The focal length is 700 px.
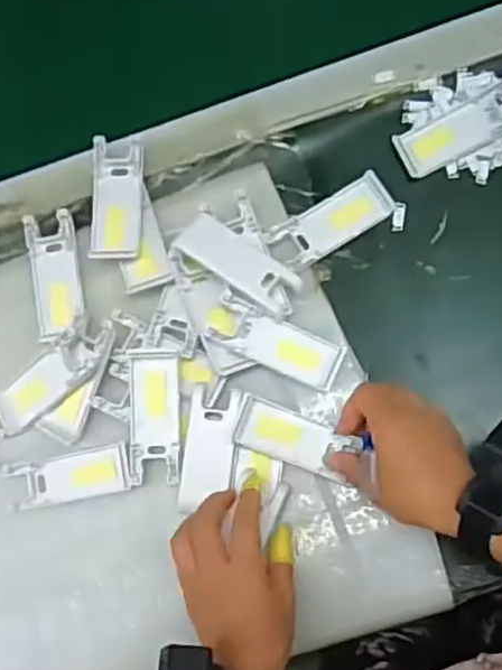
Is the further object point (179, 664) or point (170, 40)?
point (170, 40)

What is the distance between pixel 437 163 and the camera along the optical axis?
1.937 feet

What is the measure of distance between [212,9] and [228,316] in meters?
0.46

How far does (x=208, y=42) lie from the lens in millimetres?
873

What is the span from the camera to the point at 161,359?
559 mm

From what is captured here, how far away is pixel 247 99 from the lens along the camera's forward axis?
0.62m

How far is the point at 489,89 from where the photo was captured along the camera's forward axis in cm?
59.3

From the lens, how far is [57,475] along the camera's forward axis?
1.867ft

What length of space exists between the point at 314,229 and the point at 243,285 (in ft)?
0.26

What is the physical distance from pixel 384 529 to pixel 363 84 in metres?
0.36

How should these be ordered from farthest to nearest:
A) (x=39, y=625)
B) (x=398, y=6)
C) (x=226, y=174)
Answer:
1. (x=398, y=6)
2. (x=226, y=174)
3. (x=39, y=625)

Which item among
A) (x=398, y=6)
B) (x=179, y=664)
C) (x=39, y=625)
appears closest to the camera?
(x=179, y=664)

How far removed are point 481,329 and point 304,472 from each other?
182 mm

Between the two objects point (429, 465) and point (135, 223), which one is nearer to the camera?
point (429, 465)

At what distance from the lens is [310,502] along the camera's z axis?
53.6cm

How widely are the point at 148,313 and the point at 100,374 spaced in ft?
0.21

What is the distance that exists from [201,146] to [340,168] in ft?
0.38

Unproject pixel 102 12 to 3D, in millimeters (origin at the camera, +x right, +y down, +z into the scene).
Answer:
(-157, -341, 839)

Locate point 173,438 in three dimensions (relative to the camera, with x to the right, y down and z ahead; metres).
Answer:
(-0.060, 0.083, 0.549)

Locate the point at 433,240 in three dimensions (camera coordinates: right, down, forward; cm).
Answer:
(15.0, -7.5, 58.2)

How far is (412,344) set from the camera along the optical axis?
56.4 centimetres

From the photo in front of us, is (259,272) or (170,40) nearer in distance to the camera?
(259,272)

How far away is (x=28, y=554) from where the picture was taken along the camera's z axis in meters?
0.56
